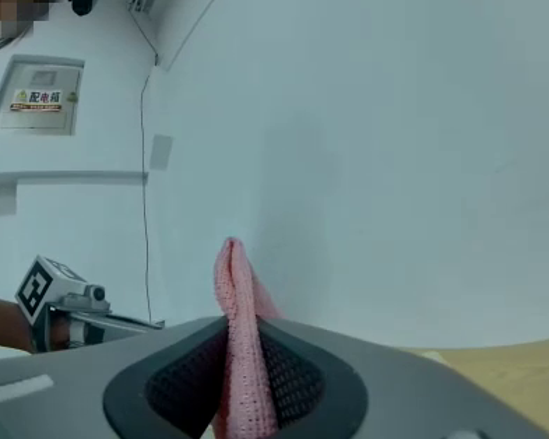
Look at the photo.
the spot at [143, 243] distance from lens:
92.5 cm
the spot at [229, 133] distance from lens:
66.9 cm
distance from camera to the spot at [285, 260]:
56.7 cm
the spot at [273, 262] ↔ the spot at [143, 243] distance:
72.9 cm
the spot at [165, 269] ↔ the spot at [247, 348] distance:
110.7 cm
